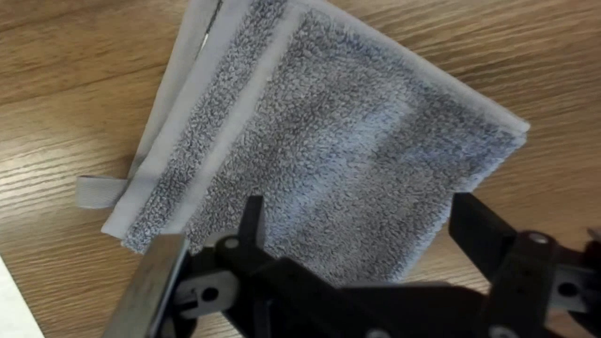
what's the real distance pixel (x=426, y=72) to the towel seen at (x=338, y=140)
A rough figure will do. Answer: 0.05 meters
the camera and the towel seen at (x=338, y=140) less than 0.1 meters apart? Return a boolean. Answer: False
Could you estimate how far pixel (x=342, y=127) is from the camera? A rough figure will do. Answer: 0.18 meters
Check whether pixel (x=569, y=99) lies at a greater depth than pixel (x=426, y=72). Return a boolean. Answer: True
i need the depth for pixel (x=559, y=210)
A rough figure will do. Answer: 0.21 meters
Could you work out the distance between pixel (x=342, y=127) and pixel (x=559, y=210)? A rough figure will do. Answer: 0.15 meters
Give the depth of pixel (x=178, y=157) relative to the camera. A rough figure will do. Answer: 0.20 meters
